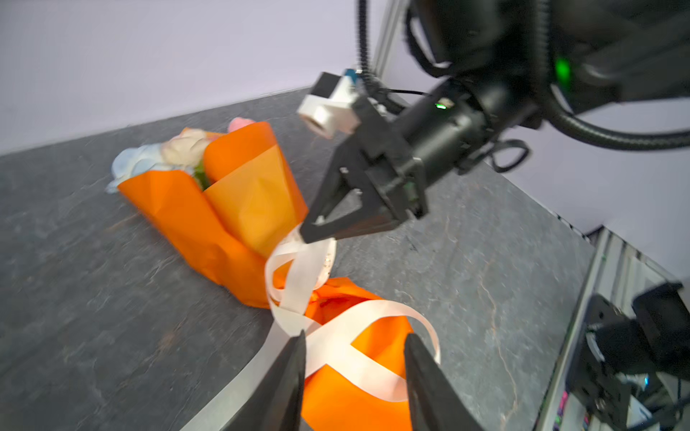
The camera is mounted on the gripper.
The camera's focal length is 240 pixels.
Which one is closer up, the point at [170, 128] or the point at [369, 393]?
point at [369, 393]
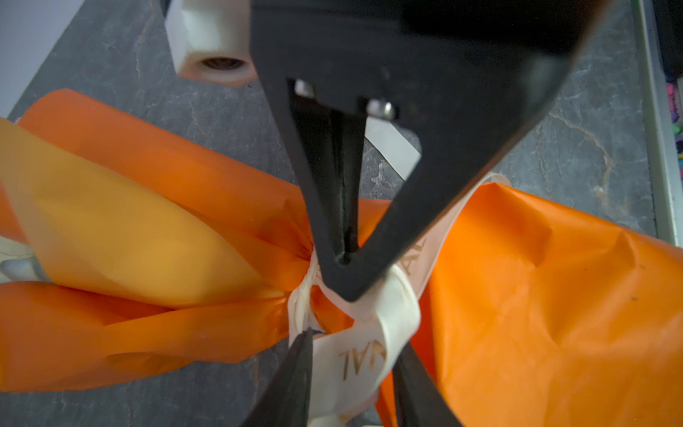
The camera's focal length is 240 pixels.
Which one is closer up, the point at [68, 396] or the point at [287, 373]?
point at [287, 373]
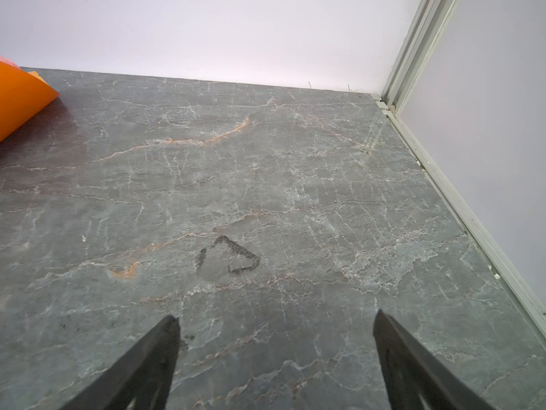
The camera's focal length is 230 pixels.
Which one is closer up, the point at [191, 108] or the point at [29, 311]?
point at [29, 311]
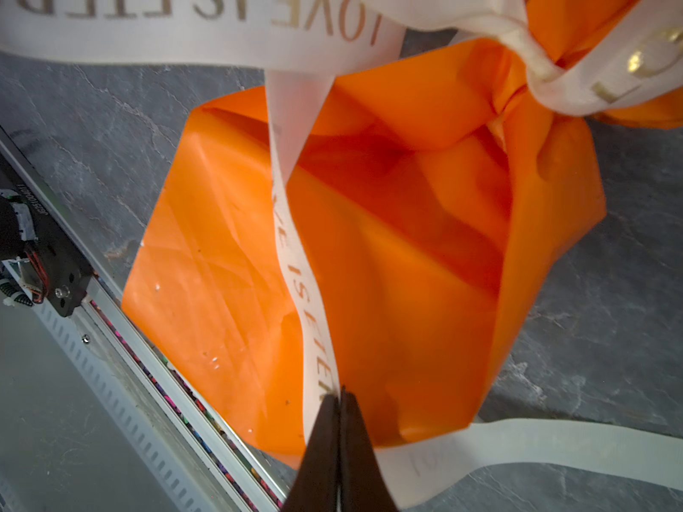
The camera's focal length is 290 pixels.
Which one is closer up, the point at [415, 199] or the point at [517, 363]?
point at [415, 199]
